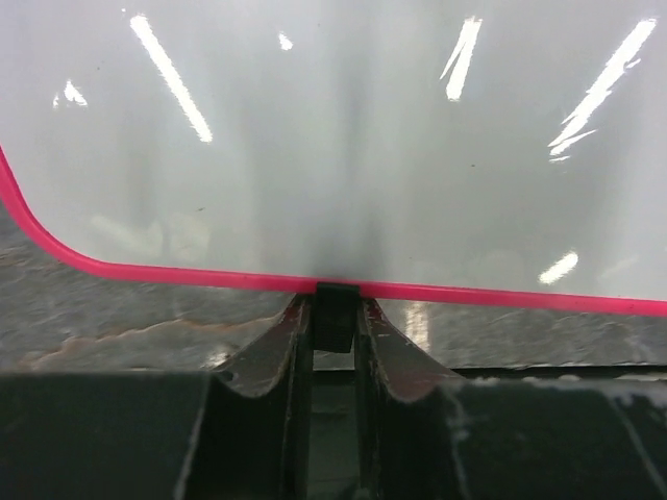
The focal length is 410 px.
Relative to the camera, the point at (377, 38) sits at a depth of 13.2 centimeters.
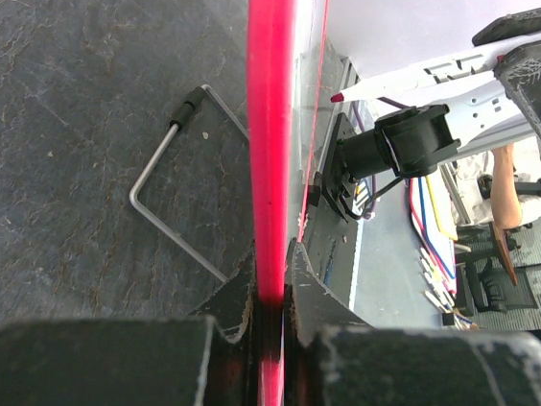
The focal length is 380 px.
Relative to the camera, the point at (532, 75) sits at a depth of 14.5 centimeters.
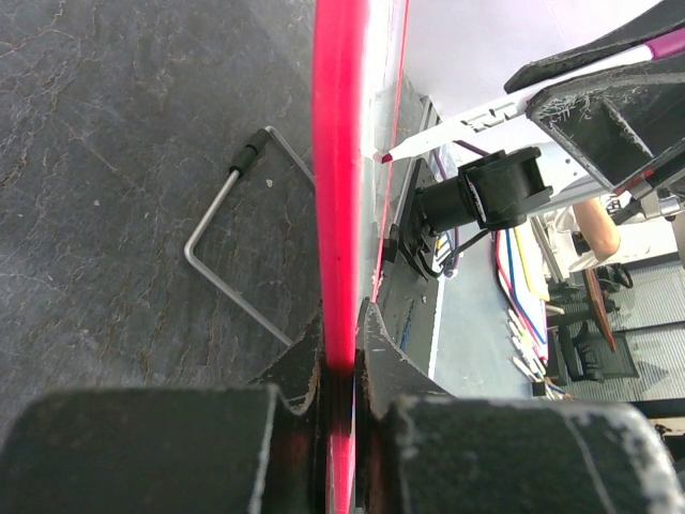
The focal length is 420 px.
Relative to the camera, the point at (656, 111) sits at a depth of 19.1 centimeters.
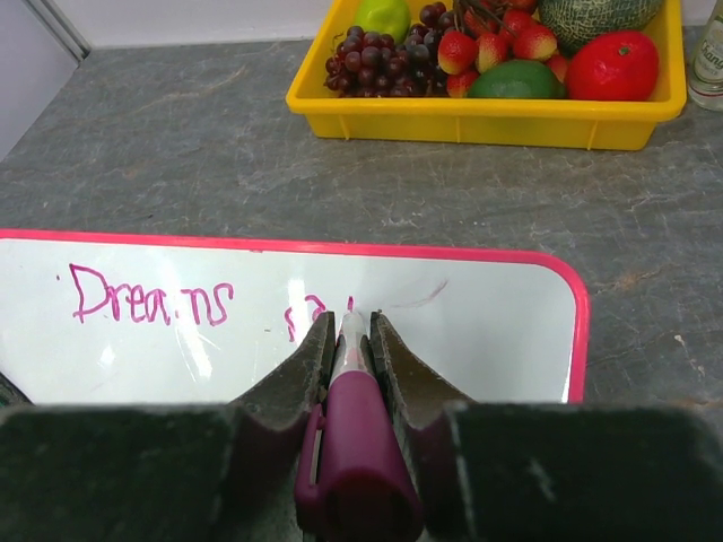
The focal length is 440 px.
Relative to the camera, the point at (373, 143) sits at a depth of 50.0 centimeters.
